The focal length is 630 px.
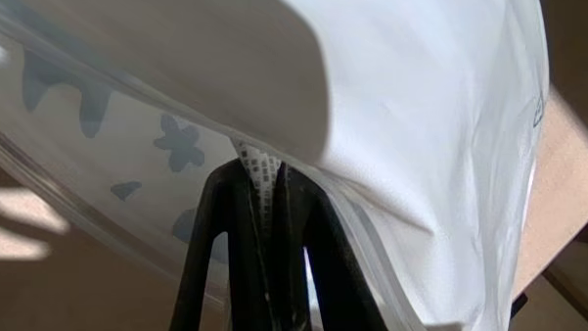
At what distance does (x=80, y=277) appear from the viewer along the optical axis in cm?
18.3

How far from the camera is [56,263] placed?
0.593 ft

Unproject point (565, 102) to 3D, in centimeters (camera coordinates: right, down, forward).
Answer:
(9.0, -2.1, 22.8)

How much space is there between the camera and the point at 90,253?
0.601 ft

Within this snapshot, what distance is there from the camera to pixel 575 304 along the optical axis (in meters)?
1.15

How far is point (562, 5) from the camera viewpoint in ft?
0.74

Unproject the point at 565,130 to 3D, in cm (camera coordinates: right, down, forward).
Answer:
(9.1, -1.1, 22.9)

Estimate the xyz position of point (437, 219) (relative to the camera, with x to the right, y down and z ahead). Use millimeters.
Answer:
(34, 13, 160)

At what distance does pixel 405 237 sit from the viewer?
15.6 centimetres

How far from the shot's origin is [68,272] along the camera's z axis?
0.18 meters

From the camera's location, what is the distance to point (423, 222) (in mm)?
156

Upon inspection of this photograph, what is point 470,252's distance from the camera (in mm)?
168
